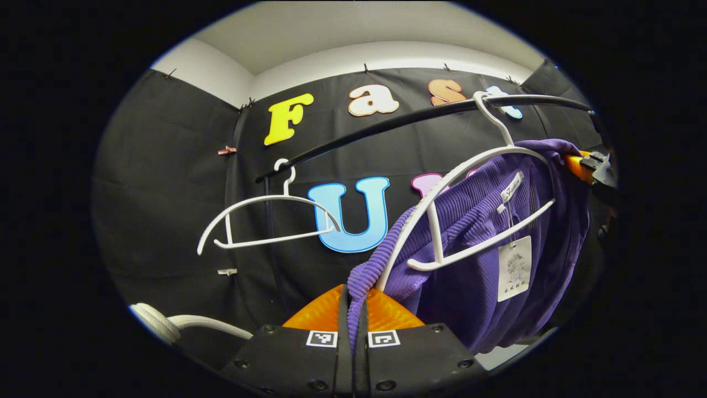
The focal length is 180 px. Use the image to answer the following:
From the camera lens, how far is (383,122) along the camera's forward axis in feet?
0.704

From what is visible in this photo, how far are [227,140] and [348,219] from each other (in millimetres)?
887

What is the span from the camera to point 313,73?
109.4 centimetres

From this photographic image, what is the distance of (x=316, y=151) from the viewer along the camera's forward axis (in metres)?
0.292

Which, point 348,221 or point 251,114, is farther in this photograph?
point 251,114

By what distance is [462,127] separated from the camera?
573 millimetres

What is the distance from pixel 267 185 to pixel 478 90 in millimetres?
1077

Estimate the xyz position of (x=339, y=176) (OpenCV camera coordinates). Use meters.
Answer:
(-0.050, -0.106, 0.665)

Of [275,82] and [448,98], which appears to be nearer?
[448,98]

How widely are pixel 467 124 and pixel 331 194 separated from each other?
0.669 metres

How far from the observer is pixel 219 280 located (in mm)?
592

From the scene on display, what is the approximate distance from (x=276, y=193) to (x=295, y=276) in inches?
16.00

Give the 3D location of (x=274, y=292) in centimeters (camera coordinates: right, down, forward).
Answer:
(-35.8, 47.1, 65.0)

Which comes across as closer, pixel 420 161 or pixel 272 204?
pixel 420 161

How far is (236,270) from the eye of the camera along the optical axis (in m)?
0.703

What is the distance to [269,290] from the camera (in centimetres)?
65.5

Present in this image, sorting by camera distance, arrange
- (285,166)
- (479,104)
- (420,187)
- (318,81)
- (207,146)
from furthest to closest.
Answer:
(318,81) > (207,146) > (420,187) > (285,166) > (479,104)

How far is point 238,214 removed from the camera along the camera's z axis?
2.470 feet

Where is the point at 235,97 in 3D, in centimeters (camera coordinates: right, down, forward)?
(-121.8, -123.0, 121.6)

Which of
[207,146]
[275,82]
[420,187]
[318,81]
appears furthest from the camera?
[275,82]

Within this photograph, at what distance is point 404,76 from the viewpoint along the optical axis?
2.204ft

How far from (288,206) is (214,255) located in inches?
19.35

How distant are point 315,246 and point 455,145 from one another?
0.695 metres
